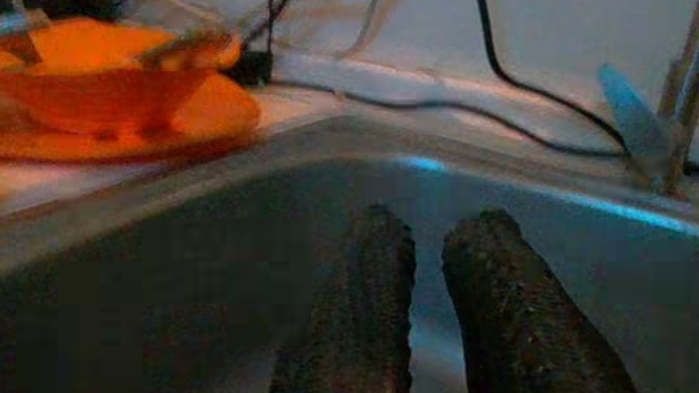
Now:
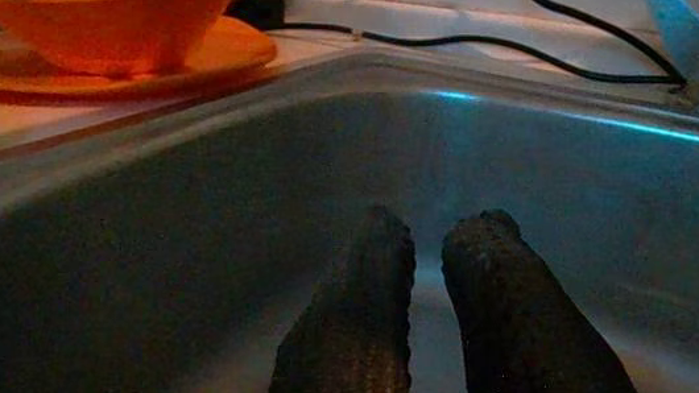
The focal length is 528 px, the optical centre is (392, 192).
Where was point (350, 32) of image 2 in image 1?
[333, 92]
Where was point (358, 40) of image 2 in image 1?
[340, 100]
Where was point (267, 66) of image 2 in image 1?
[250, 129]
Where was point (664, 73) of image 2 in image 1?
[621, 149]
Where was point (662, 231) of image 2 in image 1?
[618, 300]
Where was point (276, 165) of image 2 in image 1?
[254, 227]
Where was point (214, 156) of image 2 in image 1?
[194, 221]
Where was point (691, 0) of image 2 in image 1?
[645, 87]
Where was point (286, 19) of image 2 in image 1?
[273, 76]
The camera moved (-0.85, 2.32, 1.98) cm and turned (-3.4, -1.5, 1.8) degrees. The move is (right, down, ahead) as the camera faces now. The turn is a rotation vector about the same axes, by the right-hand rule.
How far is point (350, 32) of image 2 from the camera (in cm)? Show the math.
Same point in image 1: (333, 92)
Lens distortion: small
Corrected for the turn = (333, 92) rotated by (3.4, 1.5, -1.8) degrees = (343, 61)
Shift in y = 61 - 32 = 29 px
Pixels from centre = 61 - 192 = -131 px
Depth = (focal length × move down - pixels from centre × move ahead) / shift = (528 × 2.32 - (-131) × 1.98) / 29 = (1224.96 - (-259.38)) / 29 = 1484.34 / 29 = 51.2 cm
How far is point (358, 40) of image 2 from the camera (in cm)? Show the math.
Same point in image 1: (340, 100)
Lens distortion: small
Corrected for the turn = (340, 100) rotated by (3.4, 1.5, -1.8) degrees = (350, 69)
Shift in y = 69 - 40 = 29 px
Pixels from centre = 69 - 192 = -123 px
Depth = (focal length × move down - pixels from centre × move ahead) / shift = (528 × 2.32 - (-123) × 1.98) / 29 = (1224.96 - (-243.54)) / 29 = 1468.5 / 29 = 50.6 cm
